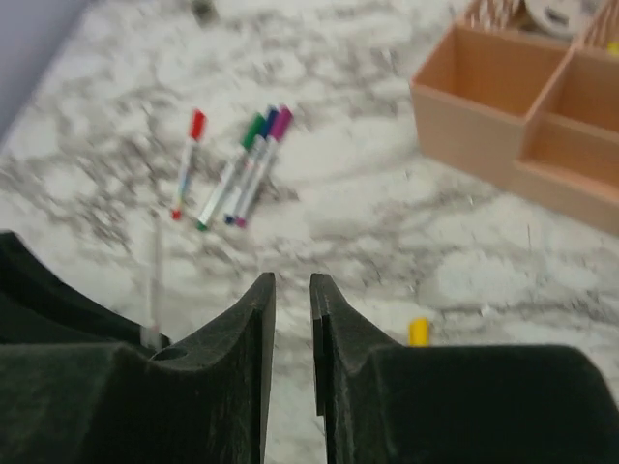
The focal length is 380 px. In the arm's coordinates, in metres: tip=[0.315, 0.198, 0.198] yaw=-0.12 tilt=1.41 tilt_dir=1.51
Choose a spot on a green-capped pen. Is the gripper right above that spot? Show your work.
Green-capped pen: pixel (233, 166)
Going straight down, the gripper lands at: (379, 361)
Gap right in the picture ≈ -0.127 m
Gap up in the picture ≈ 0.204 m
Picture right, in the arm's axes = (cos(yaw), sin(yaw)) = (cos(-0.12), sin(-0.12)) = (0.993, -0.120)
Picture up, in the arm's axes = (-sin(yaw), cos(yaw)) = (0.120, 0.993)
Move = gap right * picture right + gap up * picture up = -0.127 * (0.993, -0.120) + 0.204 * (0.120, 0.993) = (-0.102, 0.218) m
New position = tip + move = (0.315, 0.198) + (-0.102, 0.218) = (0.213, 0.416) m
Distance to move = sqrt((-0.102)^2 + 0.218^2) = 0.241 m
Lined up (within 0.02 m)? 0.241 >= 0.02, so no
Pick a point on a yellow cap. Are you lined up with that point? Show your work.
Yellow cap: pixel (420, 326)
Going straight down, the gripper lands at: (379, 361)
Gap right in the picture ≈ 0.035 m
Gap up in the picture ≈ 0.020 m
Picture right, in the arm's axes = (cos(yaw), sin(yaw)) = (cos(-0.12), sin(-0.12)) = (0.993, -0.120)
Picture up, in the arm's axes = (-sin(yaw), cos(yaw)) = (0.120, 0.993)
Move = gap right * picture right + gap up * picture up = 0.035 * (0.993, -0.120) + 0.020 * (0.120, 0.993) = (0.037, 0.016) m
New position = tip + move = (0.315, 0.198) + (0.037, 0.016) = (0.352, 0.214) m
Distance to move = sqrt(0.037^2 + 0.016^2) = 0.040 m
Lined up (within 0.02 m)? 0.040 >= 0.02, so no
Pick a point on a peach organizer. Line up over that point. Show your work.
Peach organizer: pixel (516, 106)
Going straight down, the gripper lands at: (379, 361)
Gap right in the picture ≈ 0.138 m
Gap up in the picture ≈ 0.176 m
Picture right, in the arm's axes = (cos(yaw), sin(yaw)) = (cos(-0.12), sin(-0.12)) = (0.993, -0.120)
Picture up, in the arm's axes = (-sin(yaw), cos(yaw)) = (0.120, 0.993)
Move = gap right * picture right + gap up * picture up = 0.138 * (0.993, -0.120) + 0.176 * (0.120, 0.993) = (0.158, 0.158) m
New position = tip + move = (0.315, 0.198) + (0.158, 0.158) = (0.473, 0.356) m
Distance to move = sqrt(0.158^2 + 0.158^2) = 0.223 m
Lined up to begin with (within 0.02 m)? 0.223 >= 0.02, so no
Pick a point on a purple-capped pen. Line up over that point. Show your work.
Purple-capped pen: pixel (280, 126)
Going straight down, the gripper lands at: (379, 361)
Gap right in the picture ≈ -0.072 m
Gap up in the picture ≈ 0.241 m
Picture right, in the arm's axes = (cos(yaw), sin(yaw)) = (cos(-0.12), sin(-0.12)) = (0.993, -0.120)
Picture up, in the arm's axes = (-sin(yaw), cos(yaw)) = (0.120, 0.993)
Move = gap right * picture right + gap up * picture up = -0.072 * (0.993, -0.120) + 0.241 * (0.120, 0.993) = (-0.043, 0.248) m
New position = tip + move = (0.315, 0.198) + (-0.043, 0.248) = (0.272, 0.446) m
Distance to move = sqrt((-0.043)^2 + 0.248^2) = 0.252 m
Lined up to begin with (within 0.02 m)? 0.252 >= 0.02, so no
